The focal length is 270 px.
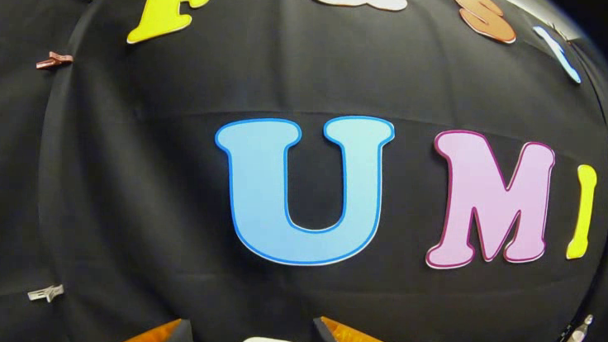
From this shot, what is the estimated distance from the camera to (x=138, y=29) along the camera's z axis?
50.2 centimetres

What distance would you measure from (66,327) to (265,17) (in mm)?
1047

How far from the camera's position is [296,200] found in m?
0.469

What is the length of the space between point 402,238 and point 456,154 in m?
0.216

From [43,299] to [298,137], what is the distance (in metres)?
0.774

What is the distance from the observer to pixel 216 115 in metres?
0.484

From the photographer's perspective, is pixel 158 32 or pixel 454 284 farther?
pixel 158 32

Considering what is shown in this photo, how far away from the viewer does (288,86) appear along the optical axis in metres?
0.486

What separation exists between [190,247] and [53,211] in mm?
405

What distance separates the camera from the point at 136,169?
18.84 inches

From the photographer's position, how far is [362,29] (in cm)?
49.8

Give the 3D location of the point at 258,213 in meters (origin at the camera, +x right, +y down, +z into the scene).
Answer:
(-0.081, 0.087, 0.467)

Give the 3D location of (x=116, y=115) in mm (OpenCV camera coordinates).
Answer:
(-416, -168, 486)

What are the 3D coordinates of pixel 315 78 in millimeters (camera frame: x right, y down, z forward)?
(29, -203, 487)

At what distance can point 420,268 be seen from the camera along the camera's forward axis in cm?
45.0

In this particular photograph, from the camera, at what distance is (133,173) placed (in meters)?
0.476

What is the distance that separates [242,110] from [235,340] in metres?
0.554

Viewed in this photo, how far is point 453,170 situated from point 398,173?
0.122 metres

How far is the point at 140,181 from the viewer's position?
47.7cm
